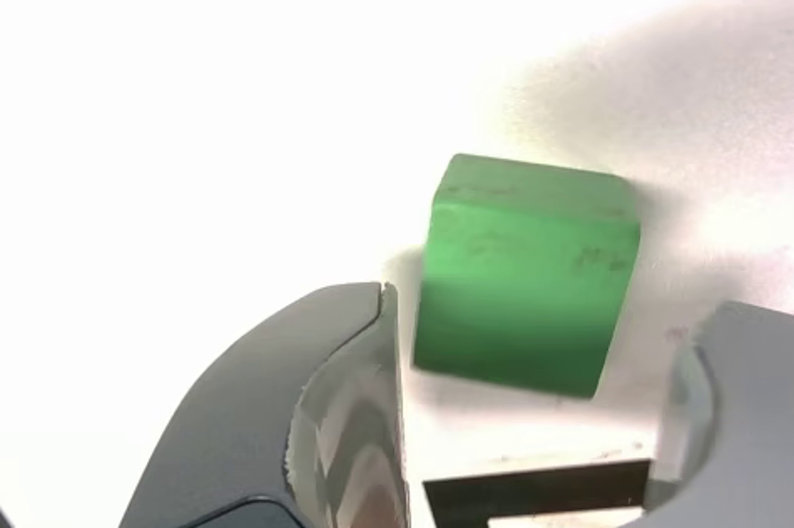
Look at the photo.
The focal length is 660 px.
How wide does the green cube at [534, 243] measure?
40mm
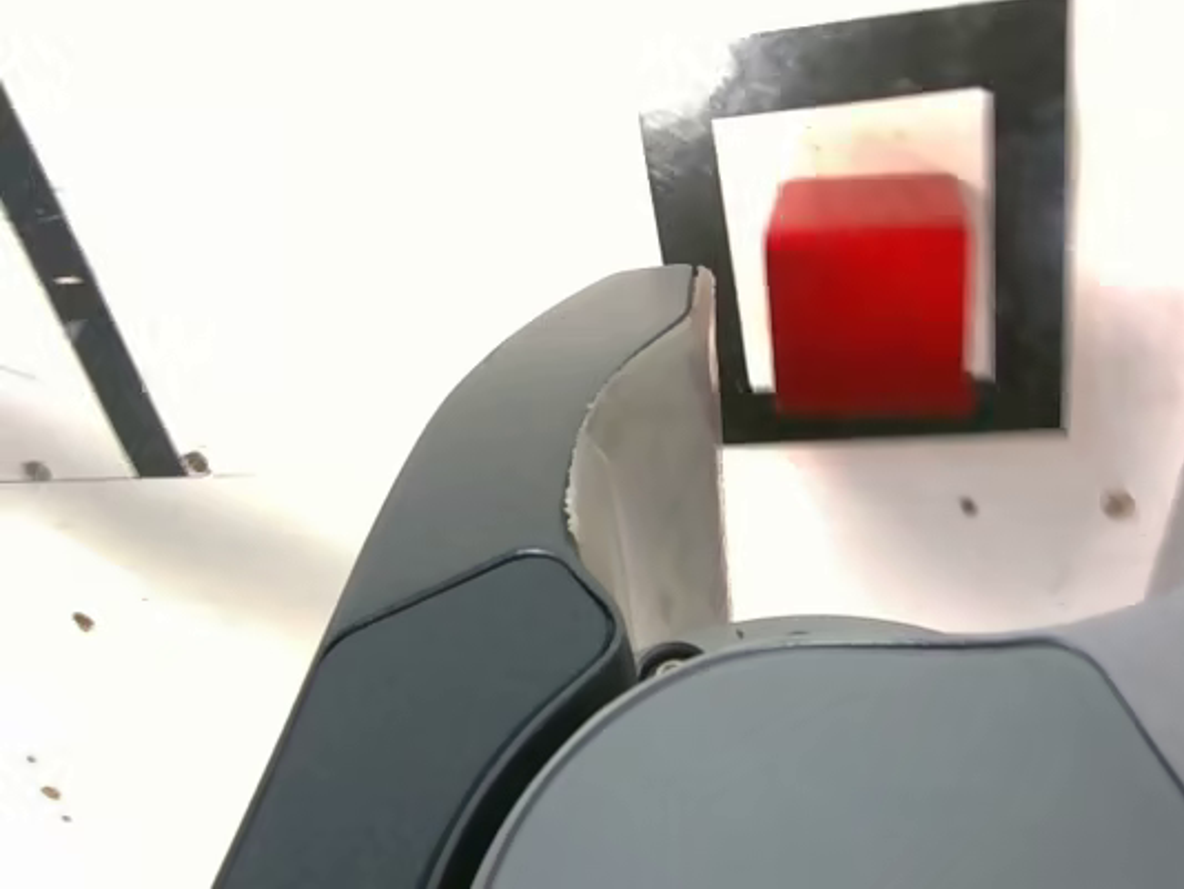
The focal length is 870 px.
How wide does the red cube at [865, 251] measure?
39mm
